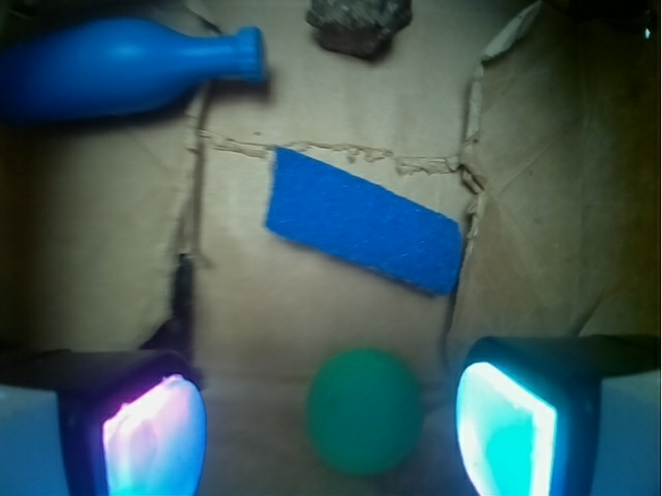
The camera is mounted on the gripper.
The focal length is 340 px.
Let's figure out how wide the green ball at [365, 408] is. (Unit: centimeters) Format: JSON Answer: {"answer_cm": 3.9}
